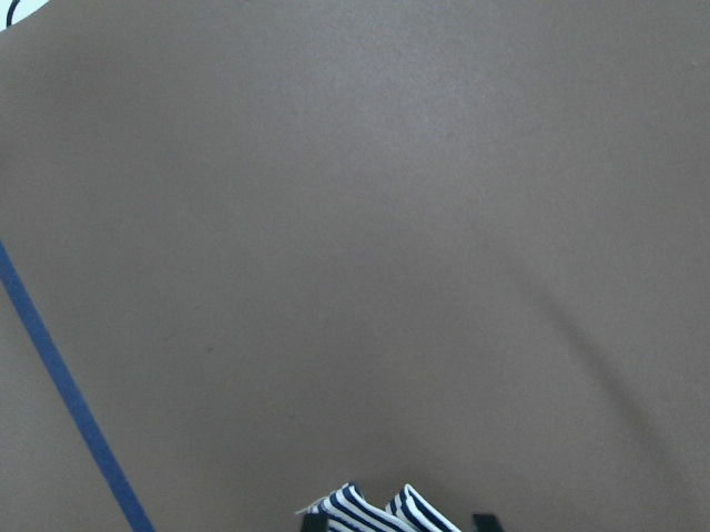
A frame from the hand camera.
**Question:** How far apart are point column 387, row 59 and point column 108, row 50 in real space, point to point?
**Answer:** Best guess: 6.0 inches.

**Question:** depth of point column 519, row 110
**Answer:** About 9.2 inches.

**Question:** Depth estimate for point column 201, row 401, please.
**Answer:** Around 9.6 inches.

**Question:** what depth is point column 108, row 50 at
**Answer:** Close to 10.8 inches.

